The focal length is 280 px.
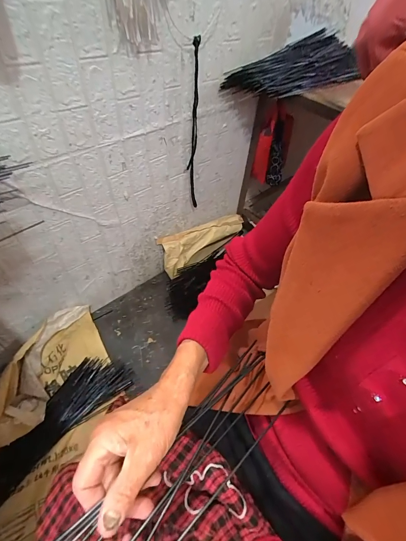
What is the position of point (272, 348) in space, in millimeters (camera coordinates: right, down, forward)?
(66, 74, 261)

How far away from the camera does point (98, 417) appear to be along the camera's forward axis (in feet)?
3.178

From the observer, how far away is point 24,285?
3.016 feet

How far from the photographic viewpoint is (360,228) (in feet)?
0.557

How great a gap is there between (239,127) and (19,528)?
4.802 ft

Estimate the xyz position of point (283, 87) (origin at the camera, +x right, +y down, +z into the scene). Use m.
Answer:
(0.256, -0.583, 0.882)

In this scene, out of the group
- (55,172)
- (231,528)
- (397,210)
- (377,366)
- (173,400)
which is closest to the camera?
(397,210)

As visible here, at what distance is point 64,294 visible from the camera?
1.060 m

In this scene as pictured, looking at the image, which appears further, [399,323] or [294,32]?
[294,32]

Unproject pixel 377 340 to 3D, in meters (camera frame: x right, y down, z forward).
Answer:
(0.125, 0.050, 0.198)

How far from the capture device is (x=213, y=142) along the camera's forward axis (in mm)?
1062

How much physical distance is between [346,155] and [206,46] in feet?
2.554

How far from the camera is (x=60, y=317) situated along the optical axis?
3.499ft

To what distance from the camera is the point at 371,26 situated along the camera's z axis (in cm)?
48.6

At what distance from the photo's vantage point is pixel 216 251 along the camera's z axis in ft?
4.497

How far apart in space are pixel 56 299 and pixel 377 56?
45.04 inches

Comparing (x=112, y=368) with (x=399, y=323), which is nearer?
(x=399, y=323)

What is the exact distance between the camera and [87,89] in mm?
684

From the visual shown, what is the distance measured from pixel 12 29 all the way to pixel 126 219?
568mm

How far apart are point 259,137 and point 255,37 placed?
0.392m

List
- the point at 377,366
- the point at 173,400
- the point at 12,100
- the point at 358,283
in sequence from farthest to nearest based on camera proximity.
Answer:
the point at 12,100, the point at 173,400, the point at 377,366, the point at 358,283

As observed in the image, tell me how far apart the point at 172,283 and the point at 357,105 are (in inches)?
43.55

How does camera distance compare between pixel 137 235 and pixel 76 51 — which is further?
pixel 137 235
